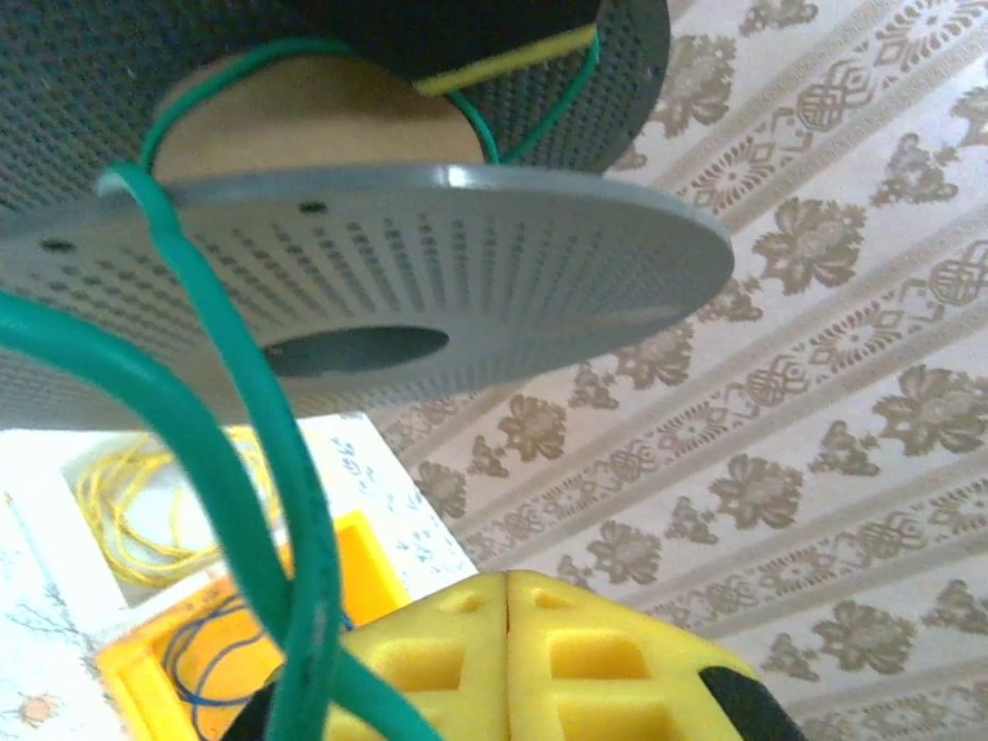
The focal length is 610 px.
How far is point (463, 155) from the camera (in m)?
0.158
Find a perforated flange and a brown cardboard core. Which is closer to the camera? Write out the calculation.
Perforated flange: pixel (386, 284), depth ≈ 10.8 cm
Brown cardboard core: pixel (306, 111), depth ≈ 13.2 cm
Depths: 10.8 < 13.2
Closer to the camera: perforated flange
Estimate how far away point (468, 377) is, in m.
0.193
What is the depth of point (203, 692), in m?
0.391
